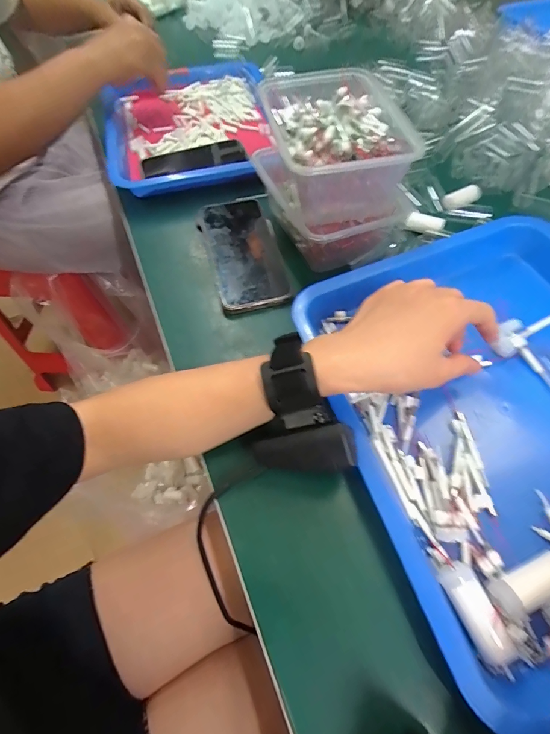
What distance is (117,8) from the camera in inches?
23.06

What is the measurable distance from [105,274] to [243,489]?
0.66 meters

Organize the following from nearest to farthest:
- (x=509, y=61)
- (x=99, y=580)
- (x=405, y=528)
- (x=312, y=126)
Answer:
1. (x=405, y=528)
2. (x=312, y=126)
3. (x=99, y=580)
4. (x=509, y=61)

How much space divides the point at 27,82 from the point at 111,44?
12.5 centimetres

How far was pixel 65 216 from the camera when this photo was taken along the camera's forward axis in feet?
2.19

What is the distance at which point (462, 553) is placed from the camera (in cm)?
24.1

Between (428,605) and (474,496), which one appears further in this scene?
(474,496)

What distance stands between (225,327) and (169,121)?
43.1 cm

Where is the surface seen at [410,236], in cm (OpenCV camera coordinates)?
(15.9, -15.3, 41.6)

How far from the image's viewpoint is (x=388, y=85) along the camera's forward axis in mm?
568

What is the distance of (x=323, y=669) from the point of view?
225mm

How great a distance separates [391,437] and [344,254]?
212mm

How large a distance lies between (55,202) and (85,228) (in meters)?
0.06

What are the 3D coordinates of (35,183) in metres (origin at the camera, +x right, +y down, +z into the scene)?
(-0.448, -0.343, 0.662)

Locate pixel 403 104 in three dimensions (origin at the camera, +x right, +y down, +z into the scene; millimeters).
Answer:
(204, -414, 559)

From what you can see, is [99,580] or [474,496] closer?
[474,496]

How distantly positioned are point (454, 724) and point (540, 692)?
0.167 ft

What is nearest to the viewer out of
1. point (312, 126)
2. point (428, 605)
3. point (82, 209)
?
point (428, 605)

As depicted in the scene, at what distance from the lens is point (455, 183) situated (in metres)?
0.48

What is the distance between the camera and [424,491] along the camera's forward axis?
26.6 centimetres

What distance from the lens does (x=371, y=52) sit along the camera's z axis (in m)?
0.74

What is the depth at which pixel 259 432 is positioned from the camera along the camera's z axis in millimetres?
269

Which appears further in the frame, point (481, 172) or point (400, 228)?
point (481, 172)
